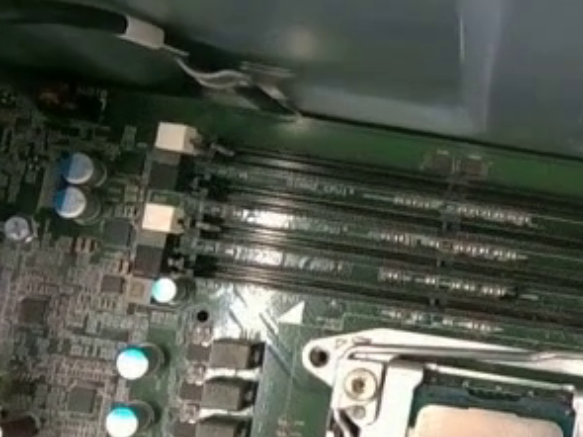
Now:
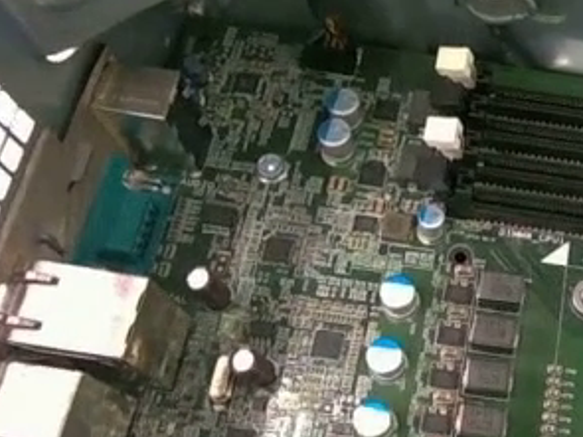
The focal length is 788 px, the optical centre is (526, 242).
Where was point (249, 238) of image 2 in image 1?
[6, 299]
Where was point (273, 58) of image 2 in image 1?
[16, 104]
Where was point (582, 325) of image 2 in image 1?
[310, 382]
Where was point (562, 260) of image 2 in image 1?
[296, 318]
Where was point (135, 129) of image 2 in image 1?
out of view
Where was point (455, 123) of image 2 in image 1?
[172, 212]
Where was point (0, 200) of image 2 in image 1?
out of view
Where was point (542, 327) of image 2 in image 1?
[276, 381]
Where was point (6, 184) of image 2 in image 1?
out of view
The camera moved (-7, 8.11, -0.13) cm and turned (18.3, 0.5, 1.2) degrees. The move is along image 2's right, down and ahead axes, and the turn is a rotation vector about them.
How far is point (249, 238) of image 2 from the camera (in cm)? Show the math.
Same point in image 1: (6, 299)
Lens distortion: too large to triangulate
Depth ~ 18.6 cm
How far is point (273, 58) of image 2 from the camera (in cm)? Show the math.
Same point in image 1: (16, 104)
Lens distortion: too large to triangulate
Depth ~ 20.6 cm
